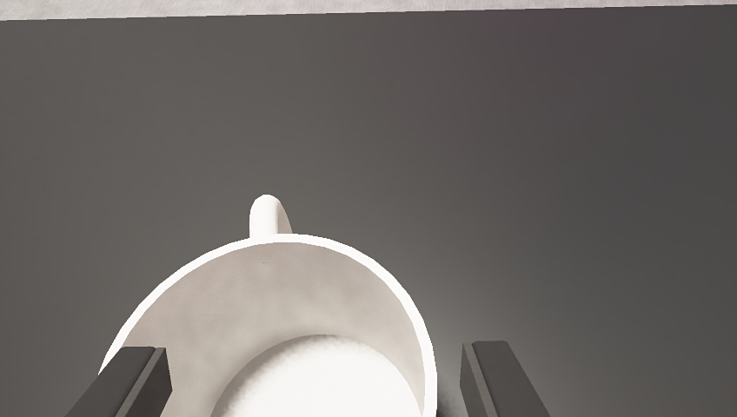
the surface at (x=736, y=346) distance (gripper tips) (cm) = 18.1
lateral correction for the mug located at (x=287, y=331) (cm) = 1.9 left
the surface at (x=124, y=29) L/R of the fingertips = left
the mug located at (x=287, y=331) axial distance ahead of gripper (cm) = 8.1
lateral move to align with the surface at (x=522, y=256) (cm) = 8.7 right
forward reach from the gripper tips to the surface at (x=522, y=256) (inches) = 4.4
